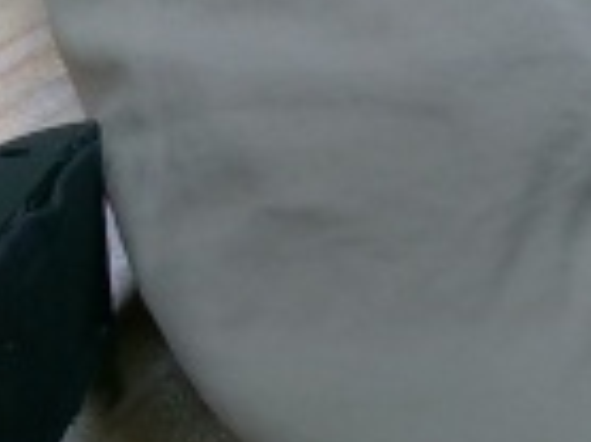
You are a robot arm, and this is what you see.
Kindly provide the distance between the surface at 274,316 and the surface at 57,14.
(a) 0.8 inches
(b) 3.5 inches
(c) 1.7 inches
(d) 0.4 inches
(c)
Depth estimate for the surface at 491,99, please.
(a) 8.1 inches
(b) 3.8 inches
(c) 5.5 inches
(b)
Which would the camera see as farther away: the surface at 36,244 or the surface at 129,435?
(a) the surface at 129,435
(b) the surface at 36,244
(a)
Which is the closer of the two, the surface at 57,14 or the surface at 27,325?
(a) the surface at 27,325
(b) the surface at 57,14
(a)
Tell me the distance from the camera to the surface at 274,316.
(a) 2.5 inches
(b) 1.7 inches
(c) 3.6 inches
(c)
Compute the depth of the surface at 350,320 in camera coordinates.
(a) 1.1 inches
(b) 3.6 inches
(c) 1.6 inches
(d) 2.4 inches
(b)
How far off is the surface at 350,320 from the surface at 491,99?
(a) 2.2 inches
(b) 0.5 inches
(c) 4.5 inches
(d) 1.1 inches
(d)
